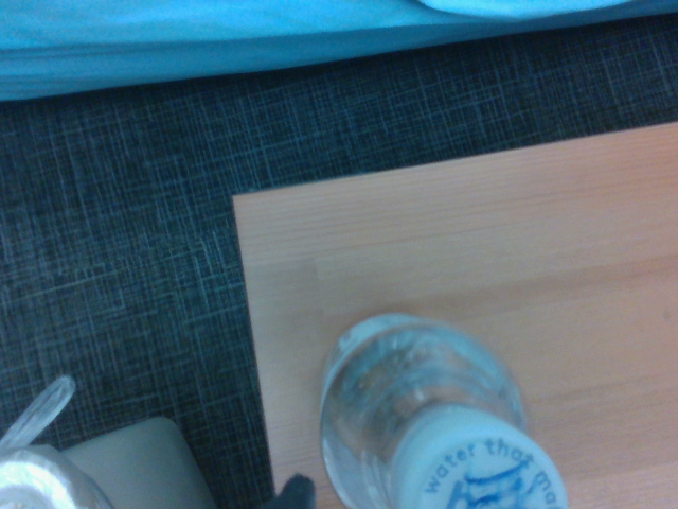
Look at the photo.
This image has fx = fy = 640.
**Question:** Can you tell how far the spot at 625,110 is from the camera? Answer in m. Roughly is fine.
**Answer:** ~0.85 m

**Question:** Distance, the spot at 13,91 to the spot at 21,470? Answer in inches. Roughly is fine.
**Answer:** ~19 in

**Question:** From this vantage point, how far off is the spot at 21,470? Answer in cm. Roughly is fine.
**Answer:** ~40 cm

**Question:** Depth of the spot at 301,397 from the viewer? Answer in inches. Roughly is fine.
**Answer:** ~13 in

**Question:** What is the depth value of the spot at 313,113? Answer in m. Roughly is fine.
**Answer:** ~0.84 m

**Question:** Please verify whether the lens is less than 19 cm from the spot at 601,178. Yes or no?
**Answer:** no

